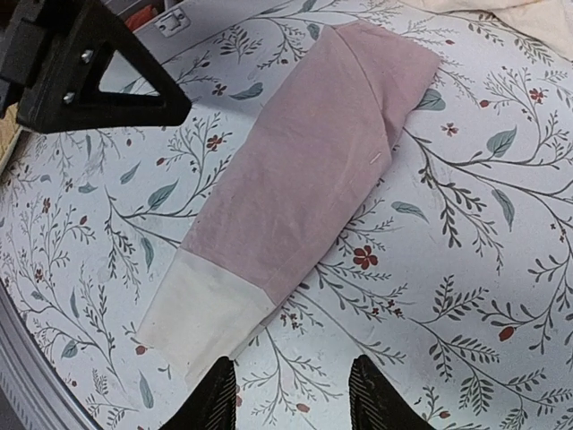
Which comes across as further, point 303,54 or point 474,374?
point 303,54

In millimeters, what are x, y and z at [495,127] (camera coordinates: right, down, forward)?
(141, -58, 169)

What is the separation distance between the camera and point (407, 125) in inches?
7.31

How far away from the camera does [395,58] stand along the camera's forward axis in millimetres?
197

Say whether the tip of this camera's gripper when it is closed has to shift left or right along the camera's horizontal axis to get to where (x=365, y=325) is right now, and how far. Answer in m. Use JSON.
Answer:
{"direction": "right", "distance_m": 0.044}

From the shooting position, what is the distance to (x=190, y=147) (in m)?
0.225

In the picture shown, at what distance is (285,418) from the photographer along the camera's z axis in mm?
161

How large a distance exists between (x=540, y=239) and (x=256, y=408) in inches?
8.25

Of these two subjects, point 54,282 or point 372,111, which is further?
point 54,282

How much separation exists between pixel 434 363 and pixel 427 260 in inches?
2.42

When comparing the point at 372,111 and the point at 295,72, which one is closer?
the point at 372,111

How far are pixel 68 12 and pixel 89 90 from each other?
5.5cm

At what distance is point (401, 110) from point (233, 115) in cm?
12.2

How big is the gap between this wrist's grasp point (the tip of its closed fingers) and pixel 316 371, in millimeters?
84

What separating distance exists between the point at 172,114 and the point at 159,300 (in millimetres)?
125

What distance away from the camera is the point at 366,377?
75mm

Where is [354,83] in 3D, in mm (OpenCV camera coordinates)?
(44, -86, 189)

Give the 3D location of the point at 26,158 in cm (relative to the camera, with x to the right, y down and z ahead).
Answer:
(-35.8, -7.5, 30.7)

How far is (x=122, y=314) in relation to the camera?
20.7 cm

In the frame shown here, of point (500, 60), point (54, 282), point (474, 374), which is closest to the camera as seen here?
point (474, 374)

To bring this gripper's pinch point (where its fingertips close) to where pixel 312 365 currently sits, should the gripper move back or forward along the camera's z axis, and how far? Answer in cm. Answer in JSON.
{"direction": "forward", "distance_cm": 7.3}

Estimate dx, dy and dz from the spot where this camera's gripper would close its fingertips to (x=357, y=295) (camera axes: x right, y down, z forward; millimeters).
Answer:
(39, -5, 76)

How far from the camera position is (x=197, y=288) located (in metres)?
0.185

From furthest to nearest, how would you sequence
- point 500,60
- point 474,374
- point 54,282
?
point 54,282 > point 500,60 > point 474,374

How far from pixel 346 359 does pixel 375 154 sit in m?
0.120

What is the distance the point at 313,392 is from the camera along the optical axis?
161 mm

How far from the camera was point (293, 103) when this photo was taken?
0.647 ft
